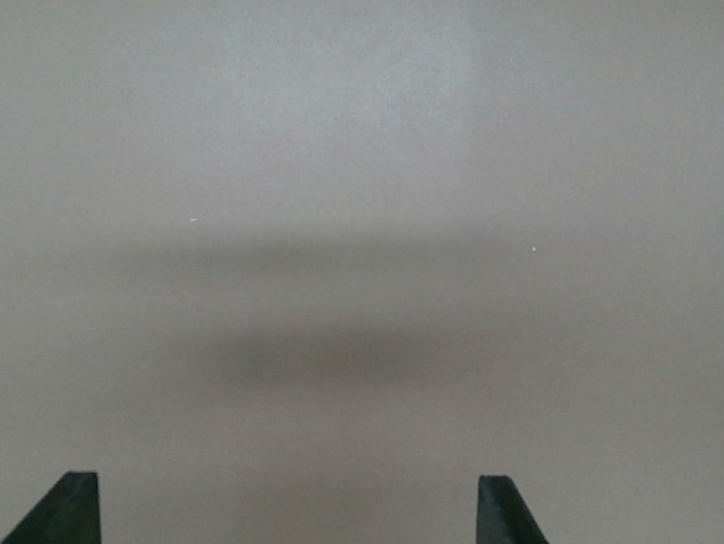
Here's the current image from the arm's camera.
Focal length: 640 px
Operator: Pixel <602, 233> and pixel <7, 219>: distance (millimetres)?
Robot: 481 millimetres
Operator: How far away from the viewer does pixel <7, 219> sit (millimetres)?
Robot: 502 millimetres
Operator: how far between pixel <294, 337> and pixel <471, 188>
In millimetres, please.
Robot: 188 millimetres
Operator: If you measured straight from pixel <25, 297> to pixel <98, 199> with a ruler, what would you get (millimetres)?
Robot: 103 millimetres
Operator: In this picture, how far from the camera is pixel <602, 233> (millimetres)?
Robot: 528 millimetres
